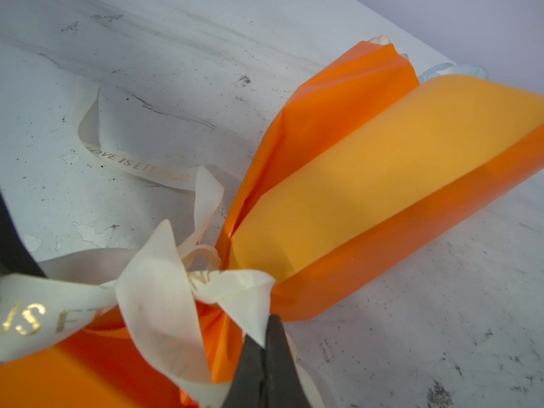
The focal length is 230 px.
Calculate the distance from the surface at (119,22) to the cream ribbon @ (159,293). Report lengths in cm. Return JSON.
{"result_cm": 42.9}
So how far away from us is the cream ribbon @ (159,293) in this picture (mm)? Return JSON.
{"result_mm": 89}
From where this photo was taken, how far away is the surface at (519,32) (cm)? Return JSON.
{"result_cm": 32.1}
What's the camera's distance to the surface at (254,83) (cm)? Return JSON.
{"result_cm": 30.5}
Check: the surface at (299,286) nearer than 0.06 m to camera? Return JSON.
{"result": false}
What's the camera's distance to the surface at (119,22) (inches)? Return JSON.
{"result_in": 13.2}
